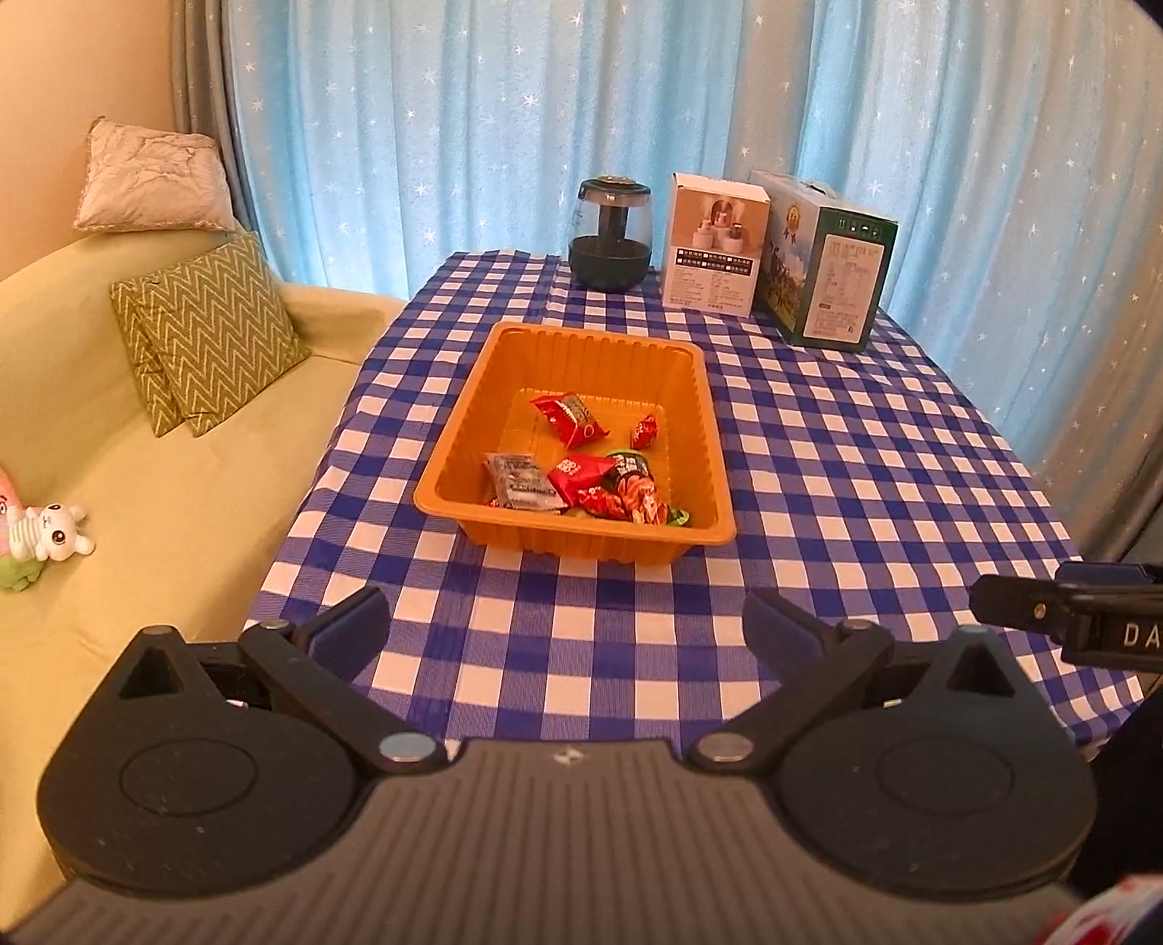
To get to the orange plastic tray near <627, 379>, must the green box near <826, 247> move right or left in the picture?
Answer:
left
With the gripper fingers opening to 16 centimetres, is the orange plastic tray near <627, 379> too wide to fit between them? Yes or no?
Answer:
Yes.
